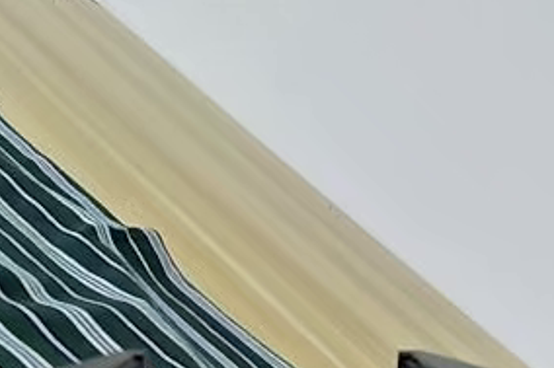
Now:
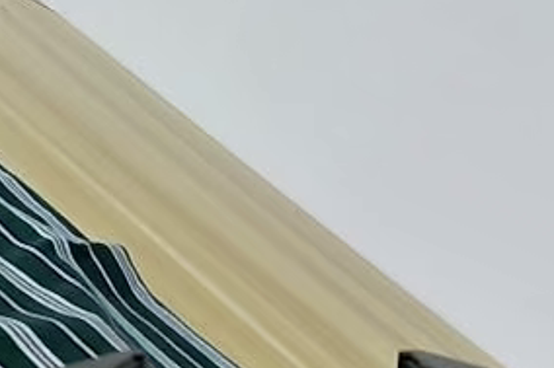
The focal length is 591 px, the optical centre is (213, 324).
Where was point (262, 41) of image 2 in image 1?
[303, 38]
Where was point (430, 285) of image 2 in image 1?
[460, 283]
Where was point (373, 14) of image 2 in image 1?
[415, 13]
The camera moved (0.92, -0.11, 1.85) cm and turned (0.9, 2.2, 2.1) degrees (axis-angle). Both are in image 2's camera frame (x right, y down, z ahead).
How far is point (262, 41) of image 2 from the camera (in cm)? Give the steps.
In image 1: (303, 38)
Lens distortion: small
Corrected for the turn = (303, 38) rotated by (-0.9, -2.2, -2.1) degrees = (269, 48)
Parallax in x = 269 - 262 = 7 px, too small to triangulate
Depth: about 63.2 cm
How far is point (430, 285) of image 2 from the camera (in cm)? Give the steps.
In image 1: (460, 283)
Lens distortion: small
Corrected for the turn = (460, 283) rotated by (-0.9, -2.2, -2.1) degrees = (432, 284)
Parallax in x = 432 - 430 = 2 px, too small to triangulate
Depth: about 60.6 cm
